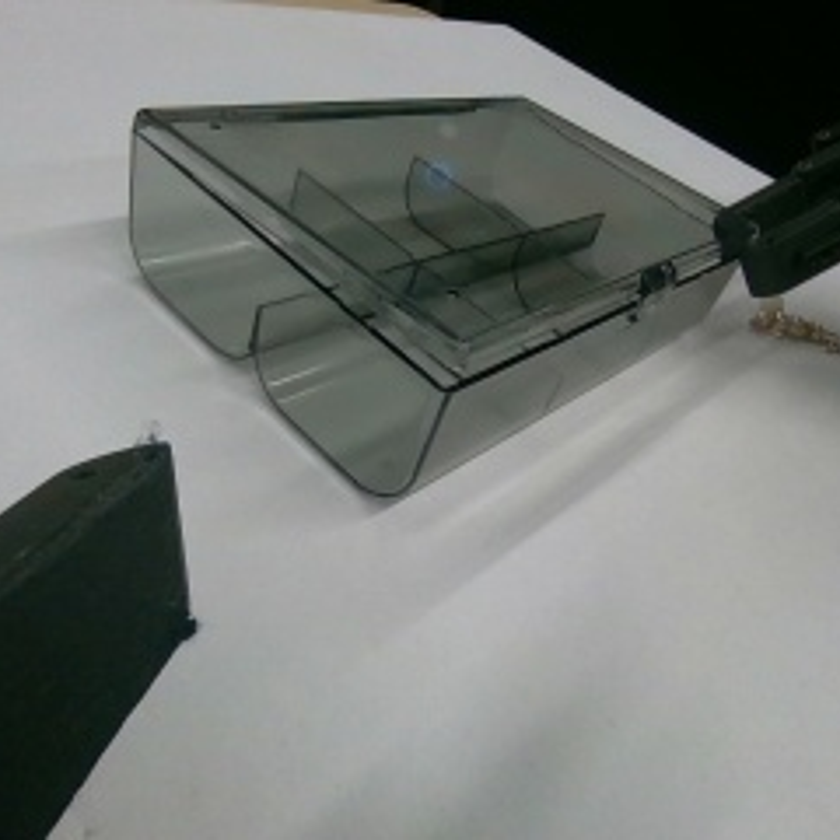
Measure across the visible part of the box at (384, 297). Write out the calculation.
Real size ≈ 19.6 cm
Opposite edges: (167, 303), (724, 289)
Size in the image = √((724 − 167)² + (303 − 289)²) = 557 px
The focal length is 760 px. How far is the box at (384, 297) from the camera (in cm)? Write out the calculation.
Depth = focal length × real size / size in the image = 760 × 19.6 / 557 = 26.7 cm
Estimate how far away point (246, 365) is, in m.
0.218
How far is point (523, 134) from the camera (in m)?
0.332
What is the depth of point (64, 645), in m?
0.068
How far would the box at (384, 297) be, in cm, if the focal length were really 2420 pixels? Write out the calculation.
Depth = focal length × real size / size in the image = 2420 × 19.6 / 557 = 85.2 cm
